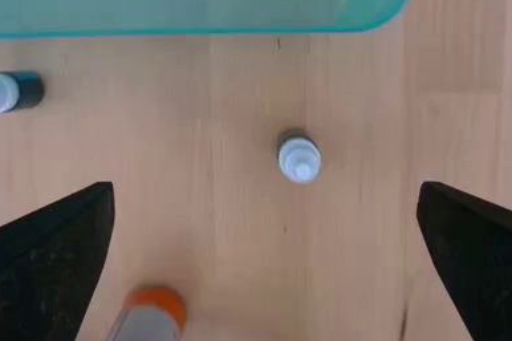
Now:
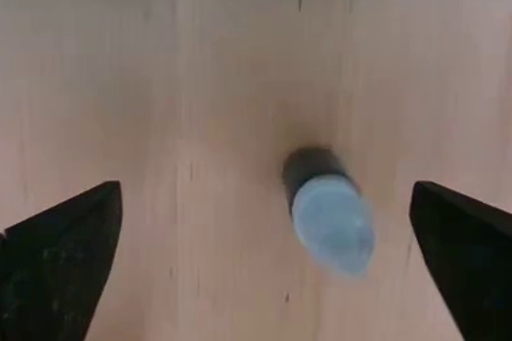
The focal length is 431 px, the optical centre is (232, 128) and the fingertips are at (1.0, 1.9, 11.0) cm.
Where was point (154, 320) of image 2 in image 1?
[200, 250]
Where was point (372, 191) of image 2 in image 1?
[331, 155]
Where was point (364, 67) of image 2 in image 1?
[319, 83]
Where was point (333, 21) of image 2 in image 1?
[299, 58]
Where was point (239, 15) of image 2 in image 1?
[244, 57]
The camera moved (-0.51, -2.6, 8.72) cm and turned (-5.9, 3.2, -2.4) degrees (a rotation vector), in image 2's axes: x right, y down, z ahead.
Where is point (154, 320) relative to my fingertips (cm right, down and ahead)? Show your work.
Same point in image 1: (200, 250)
Lens distortion: small
With the camera's turn undone = (200, 250) rotated by (5.9, -3.2, 2.4) degrees = (173, 202)
Disparity in y = 202 - 320 = -118 px
Pixels from centre = 202 - 128 = 74 px
Depth = (focal length · move down - pixels from centre · move ahead) / disparity = (431 · (-2.6) - 74 · 8.72) / (-118) = (-1120.6 - 645.28) / (-118) = -1765.88 / (-118) = 15.0 cm
Right of the camera = (x - centre x) · depth / focal length = (154 - 232) · 15.0 / 431 = -2.7 cm
Down from the camera = (y - centre y) · depth / focal length = (320 - 128) · 15.0 / 431 = 6.7 cm
Offset = (right, down, depth) - fingertips = (-2.7, 6.7, 15.0) - (1.0, 1.9, 11.0) = (-3.7, 4.8, 4.0) cm
Between the fingers? no
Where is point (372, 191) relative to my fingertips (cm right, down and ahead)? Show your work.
Same point in image 1: (331, 155)
Lens distortion: small
With the camera's turn undone = (331, 155) rotated by (5.9, -3.2, 2.4) degrees = (306, 114)
Disparity in y = 114 - 191 = -77 px
Pixels from centre = 114 - 128 = -14 px
Depth = (focal length · move down - pixels from centre · move ahead) / disparity = (431 · (-2.6) - (-14) · 8.72) / (-77) = (-1120.6 - (-122.08)) / (-77) = -998.52 / (-77) = 13.0 cm
Right of the camera = (x - centre x) · depth / focal length = (372 - 232) · 13.0 / 431 = 4.2 cm
Down from the camera = (y - centre y) · depth / focal length = (191 - 128) · 13.0 / 431 = 1.9 cm
Offset = (right, down, depth) - fingertips = (4.2, 1.9, 13.0) - (1.0, 1.9, 11.0) = (3.2, 0.0, 2.0) cm
Between the fingers? no
